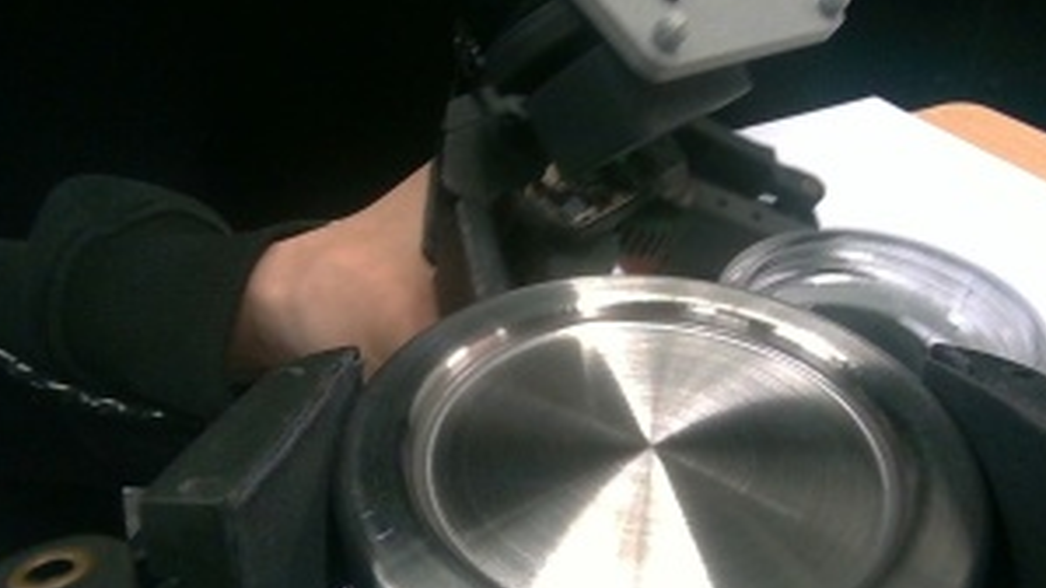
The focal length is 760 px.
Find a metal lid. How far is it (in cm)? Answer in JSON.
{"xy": [662, 516], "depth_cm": 7.8}
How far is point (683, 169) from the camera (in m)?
0.19
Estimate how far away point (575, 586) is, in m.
0.07
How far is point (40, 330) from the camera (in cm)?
24.4
